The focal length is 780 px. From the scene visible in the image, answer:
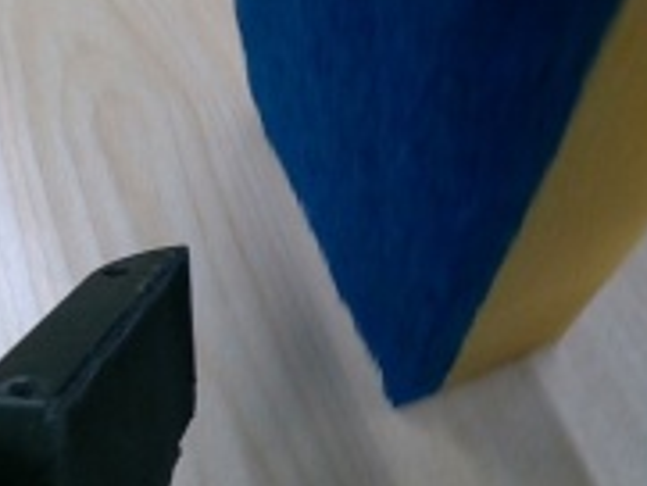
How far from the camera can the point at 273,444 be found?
0.437 ft

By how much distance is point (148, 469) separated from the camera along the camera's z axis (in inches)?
3.28

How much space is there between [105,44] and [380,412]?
0.315 ft

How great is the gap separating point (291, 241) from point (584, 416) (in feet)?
0.203

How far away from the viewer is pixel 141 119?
6.28 inches

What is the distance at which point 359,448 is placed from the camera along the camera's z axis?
5.21 inches

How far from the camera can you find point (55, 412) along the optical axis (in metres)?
0.065

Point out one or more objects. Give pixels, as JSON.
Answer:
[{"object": "sponge", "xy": [487, 37]}]

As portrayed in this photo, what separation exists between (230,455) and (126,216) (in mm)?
50

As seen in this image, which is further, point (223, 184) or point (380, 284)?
point (223, 184)

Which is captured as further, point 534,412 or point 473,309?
point 534,412

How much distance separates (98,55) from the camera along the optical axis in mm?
166

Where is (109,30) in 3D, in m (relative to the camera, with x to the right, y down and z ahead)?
(-0.045, -0.045, 0.169)

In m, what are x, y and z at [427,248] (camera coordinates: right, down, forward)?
(0.013, 0.001, 0.092)

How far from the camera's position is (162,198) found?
0.500ft

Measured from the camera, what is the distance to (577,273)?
0.339 feet

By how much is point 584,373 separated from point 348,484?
4.6cm
